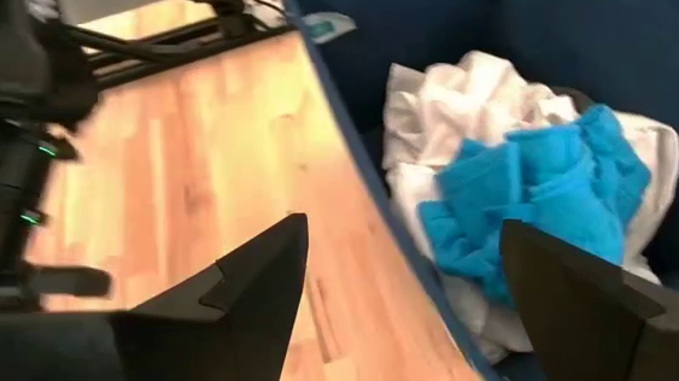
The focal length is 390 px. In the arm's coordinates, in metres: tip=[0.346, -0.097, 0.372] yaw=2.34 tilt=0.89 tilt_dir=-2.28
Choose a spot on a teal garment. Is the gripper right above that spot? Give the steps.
Teal garment: pixel (562, 180)
Where the gripper would land: (417, 351)
Gap right in the image ≈ 0.099 m
Gap up in the image ≈ 0.079 m
Image right, in the arm's axes = (cos(yaw), sin(yaw)) = (cos(2.34), sin(2.34)) = (-0.696, 0.718)
Image up, in the arm's axes = (-sin(yaw), cos(yaw)) = (-0.718, -0.696)
Move = gap right · image right + gap up · image up = 0.099 · (-0.696, 0.718) + 0.079 · (-0.718, -0.696) = (-0.126, 0.016) m
Target = tip + move = (0.346, -0.097) + (-0.126, 0.016) = (0.220, -0.081) m
Length of the move = √((-0.126)² + 0.016²) = 0.127 m
Lined up (within 0.02 m)? 0.127 ≥ 0.02, so no
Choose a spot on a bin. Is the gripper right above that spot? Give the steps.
Bin: pixel (602, 31)
Where the gripper would land: (417, 351)
Gap right in the image ≈ 0.196 m
Gap up in the image ≈ 0.264 m
Image right, in the arm's axes = (cos(yaw), sin(yaw)) = (cos(2.34), sin(2.34)) = (-0.696, 0.718)
Image up, in the arm's axes = (-sin(yaw), cos(yaw)) = (-0.718, -0.696)
Move = gap right · image right + gap up · image up = 0.196 · (-0.696, 0.718) + 0.264 · (-0.718, -0.696) = (-0.326, -0.043) m
Target = tip + move = (0.346, -0.097) + (-0.326, -0.043) = (0.020, -0.140) m
Length of the move = √((-0.326)² + (-0.043)²) = 0.329 m
Lined up (within 0.02 m)? 0.329 ≥ 0.02, so no
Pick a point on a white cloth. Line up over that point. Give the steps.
White cloth: pixel (470, 99)
Where the gripper would land: (417, 351)
Gap right in the image ≈ 0.070 m
Gap up in the image ≈ 0.226 m
Image right, in the arm's axes = (cos(yaw), sin(yaw)) = (cos(2.34), sin(2.34)) = (-0.696, 0.718)
Image up, in the arm's axes = (-sin(yaw), cos(yaw)) = (-0.718, -0.696)
Move = gap right · image right + gap up · image up = 0.070 · (-0.696, 0.718) + 0.226 · (-0.718, -0.696) = (-0.211, -0.107) m
Target = tip + move = (0.346, -0.097) + (-0.211, -0.107) = (0.135, -0.204) m
Length of the move = √((-0.211)² + (-0.107)²) = 0.237 m
Lined up before moving (within 0.02 m)? 0.237 ≥ 0.02, so no
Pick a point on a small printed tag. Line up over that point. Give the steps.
Small printed tag: pixel (328, 24)
Where the gripper would land: (417, 351)
Gap right in the image ≈ -0.074 m
Gap up in the image ≈ 0.296 m
Image right, in the arm's axes = (cos(yaw), sin(yaw)) = (cos(2.34), sin(2.34)) = (-0.696, 0.718)
Image up, in the arm's axes = (-sin(yaw), cos(yaw)) = (-0.718, -0.696)
Move = gap right · image right + gap up · image up = -0.074 · (-0.696, 0.718) + 0.296 · (-0.718, -0.696) = (-0.161, -0.259) m
Target = tip + move = (0.346, -0.097) + (-0.161, -0.259) = (0.185, -0.356) m
Length of the move = √((-0.161)² + (-0.259)²) = 0.305 m
Lined up before moving (within 0.02 m)? 0.305 ≥ 0.02, so no
